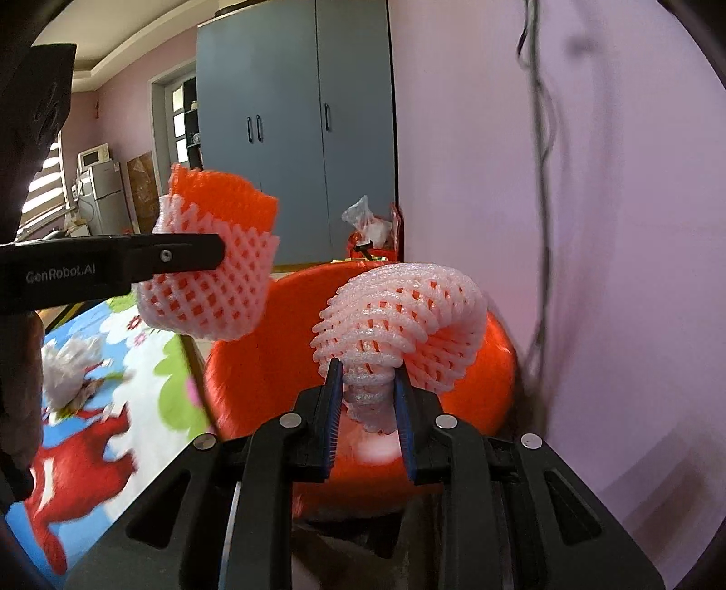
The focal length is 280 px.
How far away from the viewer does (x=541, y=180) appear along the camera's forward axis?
0.505ft

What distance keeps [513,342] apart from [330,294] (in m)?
0.208

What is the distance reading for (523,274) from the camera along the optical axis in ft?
0.652

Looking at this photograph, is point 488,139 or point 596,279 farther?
point 488,139

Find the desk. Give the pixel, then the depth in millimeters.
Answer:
[149,395], 206 millimeters

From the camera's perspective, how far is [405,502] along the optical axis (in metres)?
0.142

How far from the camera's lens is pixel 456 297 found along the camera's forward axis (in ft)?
0.381

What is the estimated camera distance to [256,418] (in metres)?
0.184

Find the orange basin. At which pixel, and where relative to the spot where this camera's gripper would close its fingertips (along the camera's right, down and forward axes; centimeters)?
(253, 381), offset (-10.7, 4.2, 11.3)

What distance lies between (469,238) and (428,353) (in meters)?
0.255

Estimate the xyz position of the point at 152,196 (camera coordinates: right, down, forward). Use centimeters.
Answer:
(-246.9, -118.5, 236.8)

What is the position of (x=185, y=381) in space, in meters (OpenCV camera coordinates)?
(-0.178, 0.081, 0.226)

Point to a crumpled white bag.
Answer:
(68, 372)

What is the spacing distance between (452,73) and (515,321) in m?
0.358

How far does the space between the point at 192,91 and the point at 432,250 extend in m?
2.637

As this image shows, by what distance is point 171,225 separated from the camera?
11.3cm

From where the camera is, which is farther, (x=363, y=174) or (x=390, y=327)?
(x=363, y=174)

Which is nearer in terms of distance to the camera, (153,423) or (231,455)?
(231,455)

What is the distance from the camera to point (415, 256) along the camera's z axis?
901 millimetres

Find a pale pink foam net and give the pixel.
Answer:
[399,318]

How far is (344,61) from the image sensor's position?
1.130 m
